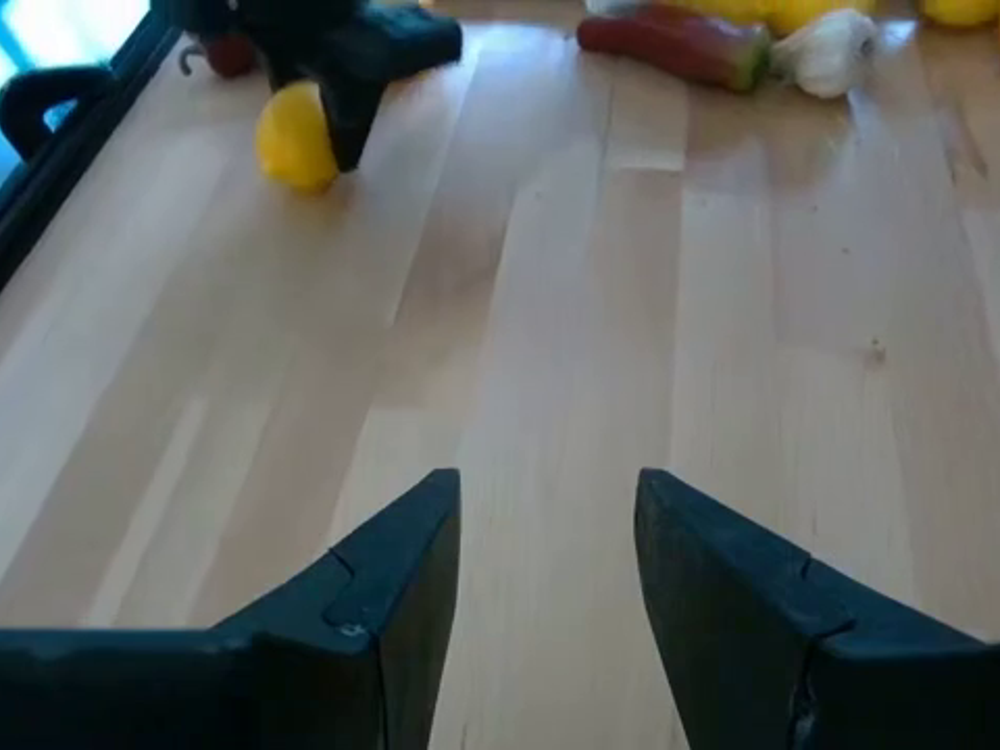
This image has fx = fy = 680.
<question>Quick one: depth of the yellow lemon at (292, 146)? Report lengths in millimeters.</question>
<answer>About 378 mm</answer>
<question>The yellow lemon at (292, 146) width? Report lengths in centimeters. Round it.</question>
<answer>About 4 cm</answer>
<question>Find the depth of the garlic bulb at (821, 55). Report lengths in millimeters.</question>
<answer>About 381 mm</answer>
